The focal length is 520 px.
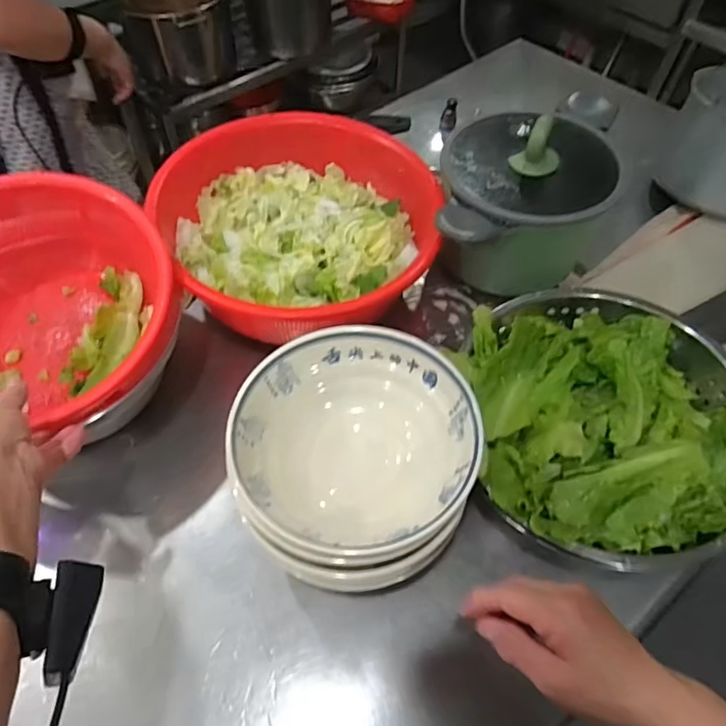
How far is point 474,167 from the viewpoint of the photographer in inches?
27.48

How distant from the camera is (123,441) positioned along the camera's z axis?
628 millimetres

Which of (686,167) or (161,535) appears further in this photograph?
(686,167)

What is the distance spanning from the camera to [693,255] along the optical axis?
2.725 ft

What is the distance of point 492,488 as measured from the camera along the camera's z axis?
48.2 cm

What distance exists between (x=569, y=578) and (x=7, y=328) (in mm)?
714

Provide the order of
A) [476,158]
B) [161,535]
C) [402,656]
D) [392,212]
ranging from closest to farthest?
[402,656]
[161,535]
[476,158]
[392,212]

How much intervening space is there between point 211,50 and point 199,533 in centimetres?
177.4

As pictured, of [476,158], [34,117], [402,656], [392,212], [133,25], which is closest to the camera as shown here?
[402,656]

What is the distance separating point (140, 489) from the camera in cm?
59.6

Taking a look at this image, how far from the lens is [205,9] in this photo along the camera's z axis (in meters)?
1.666

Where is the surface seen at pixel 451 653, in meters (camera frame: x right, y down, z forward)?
(0.084, 0.280, 0.493)

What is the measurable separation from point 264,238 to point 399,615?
1.717ft

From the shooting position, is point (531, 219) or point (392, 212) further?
point (392, 212)

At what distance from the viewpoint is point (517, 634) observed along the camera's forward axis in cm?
33.6

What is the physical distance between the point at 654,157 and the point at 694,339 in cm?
58.9

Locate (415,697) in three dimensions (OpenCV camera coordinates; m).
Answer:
(0.049, 0.314, 0.477)

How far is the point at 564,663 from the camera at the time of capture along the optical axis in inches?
12.36

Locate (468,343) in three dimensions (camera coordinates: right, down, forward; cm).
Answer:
(11.4, -2.0, 58.2)

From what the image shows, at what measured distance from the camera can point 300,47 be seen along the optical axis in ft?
6.442

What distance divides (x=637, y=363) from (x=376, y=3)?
6.827ft

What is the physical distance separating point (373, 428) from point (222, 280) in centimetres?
32.7

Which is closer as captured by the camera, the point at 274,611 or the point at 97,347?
the point at 274,611
